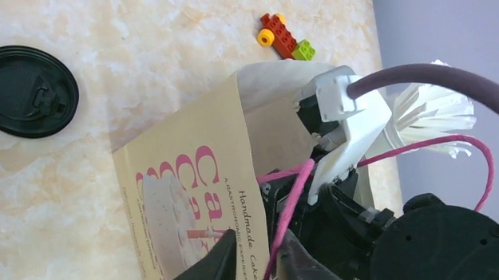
Prompt: Should the end effector go left or right so it's aligned with the black lid?
Response: Left

Prompt: Question for the scene: gripper goes 0.15 m ahead in its facing direction — is the black lid still beyond it? Return a boolean.
Response: True

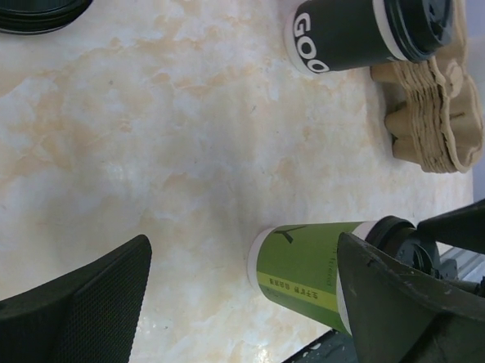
Prompt: Should the end effector go left or right so it's aligned with the green paper cup?
Response: Right

Prompt: Question for the scene: gripper goes 0.1 m ahead in its facing direction — is the green paper cup still beyond it? Return a boolean.
Response: False

